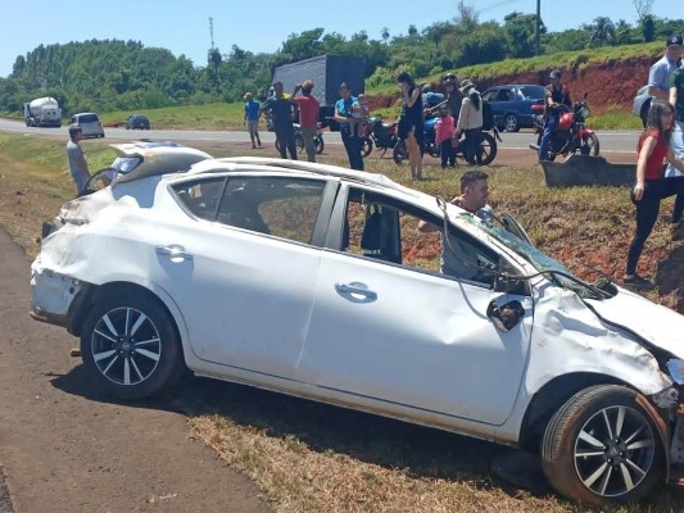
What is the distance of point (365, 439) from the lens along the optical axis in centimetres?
533

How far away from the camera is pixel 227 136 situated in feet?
130

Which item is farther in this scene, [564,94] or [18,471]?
[564,94]

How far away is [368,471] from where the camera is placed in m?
4.83

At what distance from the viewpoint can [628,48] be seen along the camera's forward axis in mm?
42860

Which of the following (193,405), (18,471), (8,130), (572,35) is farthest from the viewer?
(8,130)

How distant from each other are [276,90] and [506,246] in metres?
10.7

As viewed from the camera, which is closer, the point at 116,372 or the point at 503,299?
the point at 503,299

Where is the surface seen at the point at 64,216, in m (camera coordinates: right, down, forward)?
(-2.06, -0.30, 6.37)

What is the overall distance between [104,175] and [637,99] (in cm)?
1367

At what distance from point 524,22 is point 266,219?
59.4 meters

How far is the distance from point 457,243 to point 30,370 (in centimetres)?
351

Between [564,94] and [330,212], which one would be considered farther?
[564,94]

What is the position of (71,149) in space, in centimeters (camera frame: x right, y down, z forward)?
(-422, -167, 1338)

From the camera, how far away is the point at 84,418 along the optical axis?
5.50 m

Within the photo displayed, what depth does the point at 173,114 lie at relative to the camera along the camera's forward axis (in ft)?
250

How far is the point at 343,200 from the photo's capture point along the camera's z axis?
547 cm

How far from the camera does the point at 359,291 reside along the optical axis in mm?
5019

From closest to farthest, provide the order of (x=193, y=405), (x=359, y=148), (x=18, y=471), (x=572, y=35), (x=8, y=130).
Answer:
(x=18, y=471)
(x=193, y=405)
(x=359, y=148)
(x=572, y=35)
(x=8, y=130)

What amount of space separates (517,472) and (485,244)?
1.32 meters

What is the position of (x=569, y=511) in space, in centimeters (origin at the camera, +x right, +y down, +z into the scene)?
(120, 134, 448)

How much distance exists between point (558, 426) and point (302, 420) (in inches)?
70.7

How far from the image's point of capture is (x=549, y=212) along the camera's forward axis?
9.84m
